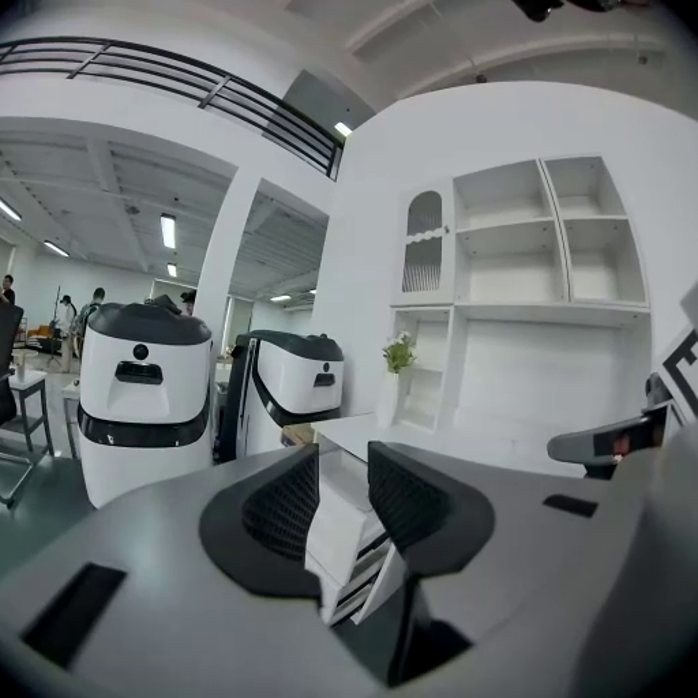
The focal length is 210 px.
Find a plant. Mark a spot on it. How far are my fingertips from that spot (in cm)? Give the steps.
Where the fingertips would meet: at (357, 442), depth ≈ 11.0 cm
Plant: at (400, 355), depth ≈ 74.8 cm
Forward = object depth - fingertip depth = 74.8 - 11.0 = 63.8 cm
Right of the fingertips ≈ 20.4 cm
Down from the fingertips ≈ -2.4 cm
Total distance = √(forward² + right² + down²) = √(63.8² + 20.4² + (-2.4)²) = 67.0 cm
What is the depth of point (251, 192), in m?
1.358
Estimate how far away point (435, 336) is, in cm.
100.4
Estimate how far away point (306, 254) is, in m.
3.355
